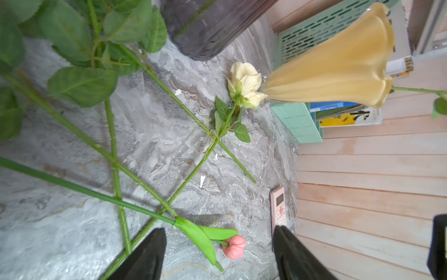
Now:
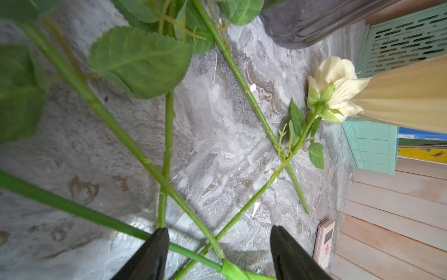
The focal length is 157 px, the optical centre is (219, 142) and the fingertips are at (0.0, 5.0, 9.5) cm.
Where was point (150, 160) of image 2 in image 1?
[99, 145]
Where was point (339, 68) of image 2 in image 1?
[242, 69]
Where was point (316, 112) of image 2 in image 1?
[236, 102]
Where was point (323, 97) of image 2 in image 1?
[237, 91]
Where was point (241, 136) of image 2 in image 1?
[176, 127]
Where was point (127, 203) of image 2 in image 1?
[90, 181]
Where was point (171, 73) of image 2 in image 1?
[104, 89]
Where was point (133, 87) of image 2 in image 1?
[79, 101]
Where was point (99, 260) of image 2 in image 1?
[74, 223]
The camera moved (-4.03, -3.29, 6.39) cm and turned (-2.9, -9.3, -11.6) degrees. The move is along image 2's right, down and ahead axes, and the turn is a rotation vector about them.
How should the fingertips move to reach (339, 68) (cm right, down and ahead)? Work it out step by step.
In image 1: (242, 69)
Lens distortion: small
With the camera's turn undone = (242, 69) rotated by (2.9, 9.3, 11.6) degrees = (286, 65)
Parallax in x = 286 − 339 = -53 px
Pixels from centre = 286 − 219 = 67 px
Depth = (focal length × move right − pixels from centre × move ahead) / parallax = (157 × (-4.03) − 67 × 6.39) / (-53) = (-632.71 − 428.13) / (-53) = -1060.84 / (-53) = 20.0 cm
Right of the camera ≈ 15.4 cm
Down from the camera ≈ -8.9 cm
From the fingertips = (right, down, depth) − fingertips = (15.4, -8.9, 20.0) − (0.0, 5.0, 9.5) = (15.4, -13.9, 10.5) cm
Between the fingers? no
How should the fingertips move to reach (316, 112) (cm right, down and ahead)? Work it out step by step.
In image 1: (236, 102)
Lens distortion: small
With the camera's turn undone = (236, 102) rotated by (2.9, 9.3, 11.6) degrees = (272, 99)
Parallax in x = 272 − 316 = -44 px
Pixels from centre = 272 − 219 = 53 px
Depth = (focal length × move right − pixels from centre × move ahead) / parallax = (157 × (-4.03) − 53 × 6.39) / (-44) = (-632.71 − 338.67) / (-44) = -971.38 / (-44) = 22.1 cm
Right of the camera = (x − centre x) × depth / focal length = (316 − 219) × 22.1 / 157 = 13.7 cm
Down from the camera = (y − centre y) × depth / focal length = (112 − 142) × 22.1 / 157 = -4.2 cm
From the fingertips = (right, down, depth) − fingertips = (13.7, -4.2, 22.1) − (0.0, 5.0, 9.5) = (13.7, -9.2, 12.6) cm
Between the fingers? no
